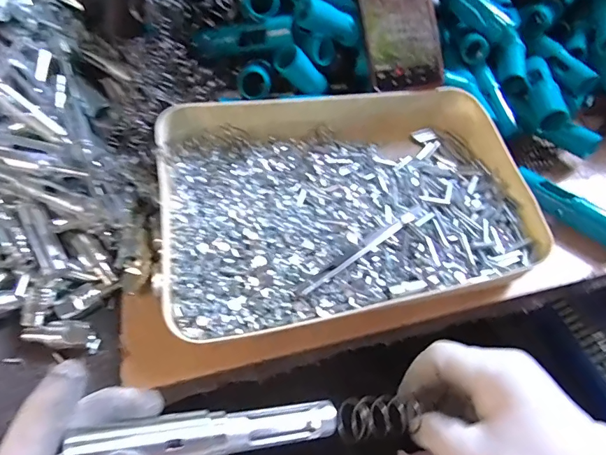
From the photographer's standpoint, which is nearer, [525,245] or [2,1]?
[525,245]

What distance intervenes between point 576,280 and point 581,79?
0.809 feet

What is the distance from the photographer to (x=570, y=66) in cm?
48.7

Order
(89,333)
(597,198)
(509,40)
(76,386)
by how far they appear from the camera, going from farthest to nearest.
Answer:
(597,198) > (509,40) > (89,333) > (76,386)

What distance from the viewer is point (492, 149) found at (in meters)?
0.415

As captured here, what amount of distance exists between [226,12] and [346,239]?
28.4 centimetres

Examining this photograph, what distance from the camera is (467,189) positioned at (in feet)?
1.318

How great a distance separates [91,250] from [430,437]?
1.000 feet

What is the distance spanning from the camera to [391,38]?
425 millimetres

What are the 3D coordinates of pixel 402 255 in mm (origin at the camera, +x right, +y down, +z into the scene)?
(86, 24, 353)

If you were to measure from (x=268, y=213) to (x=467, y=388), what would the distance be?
0.685ft

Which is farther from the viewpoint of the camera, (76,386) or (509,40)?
(509,40)

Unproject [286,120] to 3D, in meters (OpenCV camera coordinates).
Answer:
(-0.017, -0.111, 0.431)

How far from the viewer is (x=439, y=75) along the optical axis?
0.430 metres

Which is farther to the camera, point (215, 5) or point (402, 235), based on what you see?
point (215, 5)

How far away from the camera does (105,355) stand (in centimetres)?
34.7

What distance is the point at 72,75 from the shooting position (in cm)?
41.8

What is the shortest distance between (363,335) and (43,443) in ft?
0.817

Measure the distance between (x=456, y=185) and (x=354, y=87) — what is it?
0.176 meters

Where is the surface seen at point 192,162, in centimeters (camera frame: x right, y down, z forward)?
(-10.8, -6.4, 41.0)

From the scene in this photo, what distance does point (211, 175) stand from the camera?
0.406 metres

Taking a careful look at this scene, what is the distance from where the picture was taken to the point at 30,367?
13.43 inches

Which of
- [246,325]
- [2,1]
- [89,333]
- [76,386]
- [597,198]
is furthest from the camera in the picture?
[597,198]
